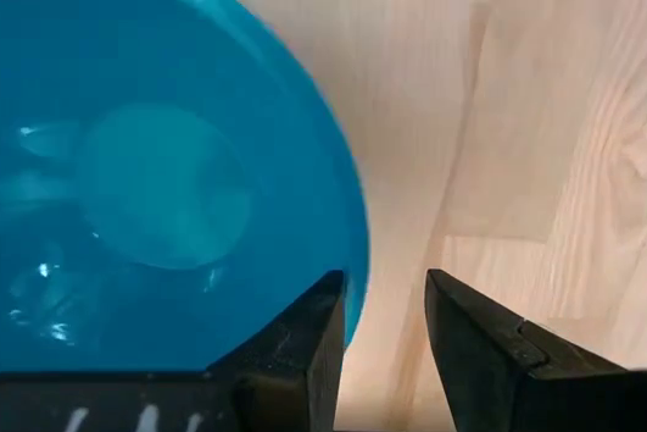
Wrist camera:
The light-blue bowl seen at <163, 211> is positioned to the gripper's left.
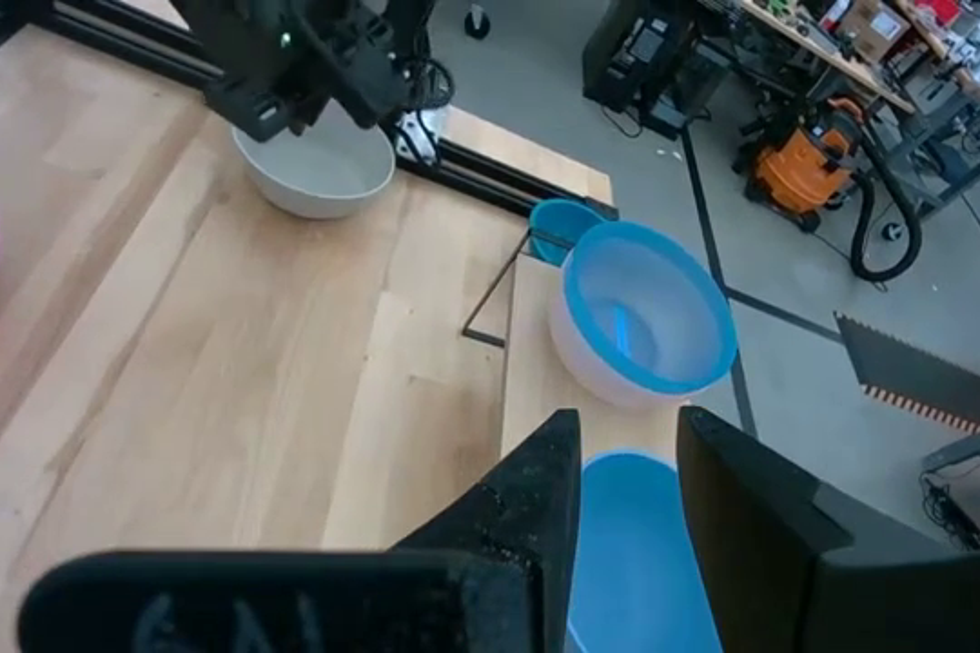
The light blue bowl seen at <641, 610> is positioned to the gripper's right.
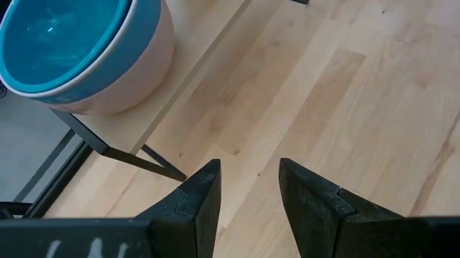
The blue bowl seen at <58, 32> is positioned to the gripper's left.
